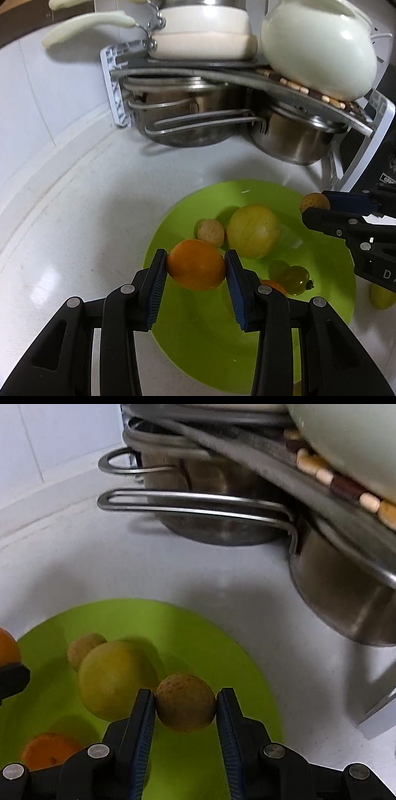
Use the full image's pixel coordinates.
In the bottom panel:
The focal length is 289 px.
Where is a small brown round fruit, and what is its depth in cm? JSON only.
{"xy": [186, 703], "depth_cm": 10.8}
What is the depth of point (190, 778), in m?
0.152
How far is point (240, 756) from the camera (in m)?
0.076
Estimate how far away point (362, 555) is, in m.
0.145
